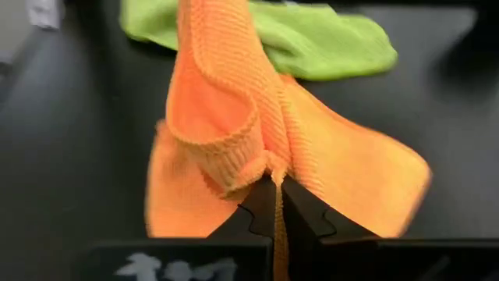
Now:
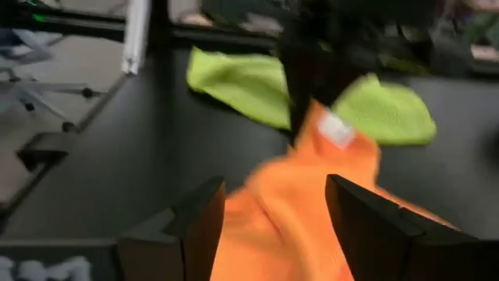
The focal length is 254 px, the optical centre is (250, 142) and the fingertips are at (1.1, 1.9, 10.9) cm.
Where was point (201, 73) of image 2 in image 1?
[140, 18]
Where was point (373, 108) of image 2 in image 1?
[333, 39]
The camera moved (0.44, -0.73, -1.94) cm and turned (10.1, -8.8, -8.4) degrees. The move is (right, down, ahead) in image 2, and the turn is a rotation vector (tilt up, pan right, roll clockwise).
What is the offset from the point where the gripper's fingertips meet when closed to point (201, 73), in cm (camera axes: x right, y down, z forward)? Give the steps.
In image 1: (140, 18)
Lens distortion: small
Without the rotation = (140, 18) rotated by (-10.1, 8.8, 8.4) degrees = (203, 64)
Disparity in y = 64 - 73 = -9 px, too small to triangulate
Depth by eye ≈ 32.2 cm
Right of the camera = (x - centre x) * depth / focal length = (201 - 250) * 32.2 / 254 = -6.2 cm
Down from the camera = (y - centre y) * depth / focal length = (73 - 142) * 32.2 / 254 = -8.7 cm
From the fingertips = (right, down, depth) - fingertips = (-6.2, -8.7, 32.2) - (1.1, 1.9, 10.9) = (-7.3, -10.6, 21.3) cm
Between the fingers? no
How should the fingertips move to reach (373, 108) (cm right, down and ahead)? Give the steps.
In image 1: (333, 39)
Lens distortion: small
Without the rotation = (333, 39) rotated by (-10.1, 8.8, 8.4) degrees = (385, 99)
Disparity in x = 385 - 373 = 12 px
Pixels from centre = 385 - 250 = 135 px
Depth = (focal length * move right - pixels from centre * move ahead) / disparity = (254 * 0.44 - 135 * (-1.94)) / 12 = (111.76 - (-261.9)) / 12 = 373.66 / 12 = 31.1 cm
Right of the camera = (x - centre x) * depth / focal length = (373 - 250) * 31.1 / 254 = 15.1 cm
Down from the camera = (y - centre y) * depth / focal length = (108 - 142) * 31.1 / 254 = -4.2 cm
From the fingertips = (right, down, depth) - fingertips = (15.1, -4.2, 31.1) - (1.1, 1.9, 10.9) = (14.0, -6.1, 20.2) cm
Between the fingers? no
